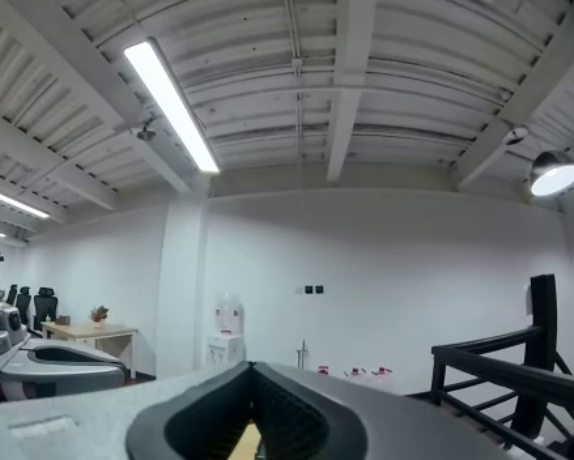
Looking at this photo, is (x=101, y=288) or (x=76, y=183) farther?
(x=101, y=288)

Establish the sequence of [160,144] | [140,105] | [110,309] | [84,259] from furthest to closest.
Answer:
[84,259]
[110,309]
[160,144]
[140,105]

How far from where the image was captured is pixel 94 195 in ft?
6.866

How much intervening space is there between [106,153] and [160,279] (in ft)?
5.642

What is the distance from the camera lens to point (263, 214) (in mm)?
2351

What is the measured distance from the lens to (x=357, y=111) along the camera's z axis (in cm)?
182.2

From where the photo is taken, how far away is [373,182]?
2405 millimetres

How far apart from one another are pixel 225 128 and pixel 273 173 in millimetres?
807

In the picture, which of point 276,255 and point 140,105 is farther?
point 276,255

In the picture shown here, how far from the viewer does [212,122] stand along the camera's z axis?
1.775 meters

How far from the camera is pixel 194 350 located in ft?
5.514

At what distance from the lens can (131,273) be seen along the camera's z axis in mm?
2136

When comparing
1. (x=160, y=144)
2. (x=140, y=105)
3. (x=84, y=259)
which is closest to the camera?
(x=140, y=105)

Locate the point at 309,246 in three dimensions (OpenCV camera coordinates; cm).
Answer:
(25.1, 17.9, 222.5)

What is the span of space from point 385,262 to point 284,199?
1.357m

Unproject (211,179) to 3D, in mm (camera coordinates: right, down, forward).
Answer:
(-978, -694, 2501)

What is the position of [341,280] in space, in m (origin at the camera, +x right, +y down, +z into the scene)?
(0.605, 0.529, 2.091)

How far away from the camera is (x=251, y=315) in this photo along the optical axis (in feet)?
6.438

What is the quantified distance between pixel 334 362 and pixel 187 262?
1.959 m

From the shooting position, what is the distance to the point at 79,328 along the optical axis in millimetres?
1324

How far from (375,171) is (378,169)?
6.0 cm

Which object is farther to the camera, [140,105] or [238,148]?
[238,148]

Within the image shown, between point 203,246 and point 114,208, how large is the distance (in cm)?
185.8
